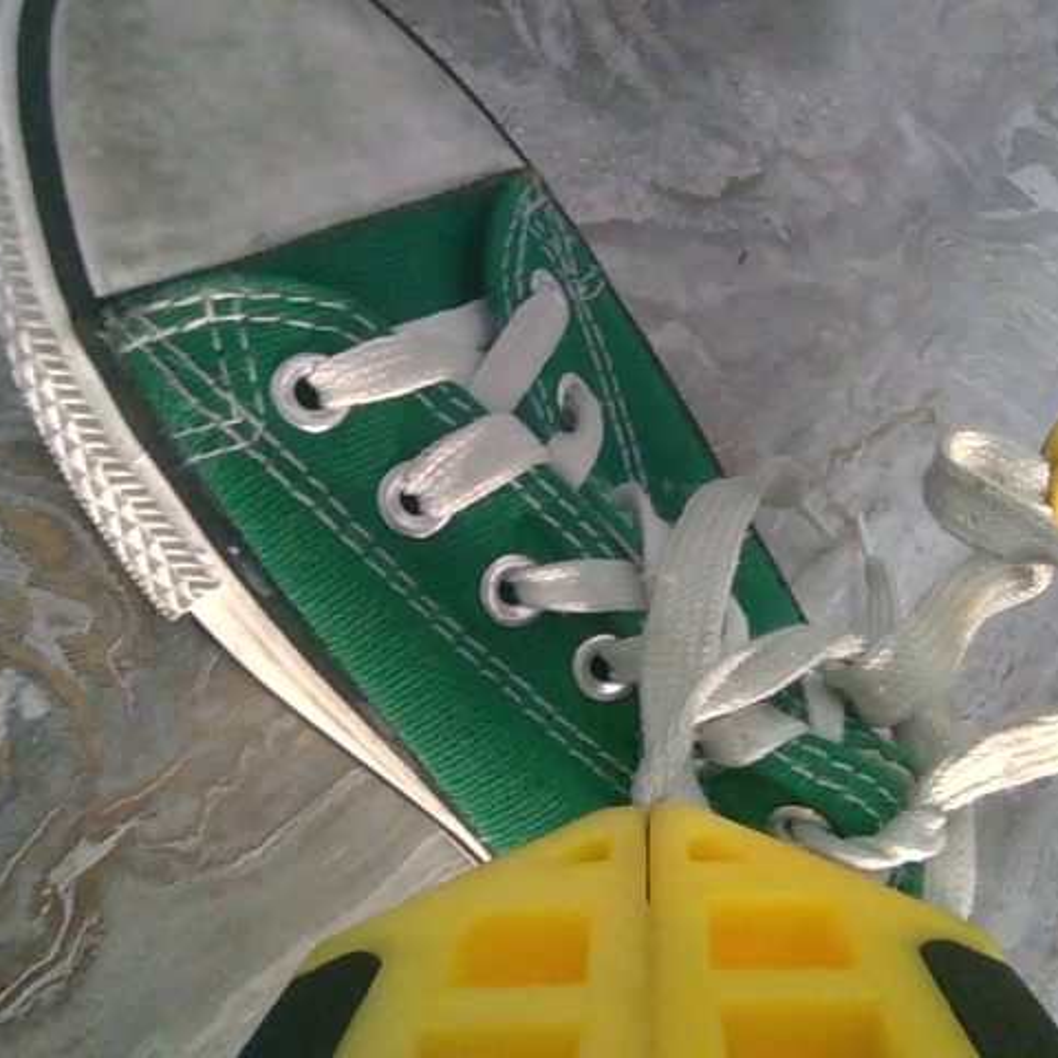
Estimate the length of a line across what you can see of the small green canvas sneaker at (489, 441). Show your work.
True span ≈ 8.5 cm
Edges: (302, 714), (603, 276)
Apparent span = √((603 - 302)² + (714 - 276)²) = 531 px
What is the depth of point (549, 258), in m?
0.138
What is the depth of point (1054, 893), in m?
0.213
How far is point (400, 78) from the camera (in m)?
0.126
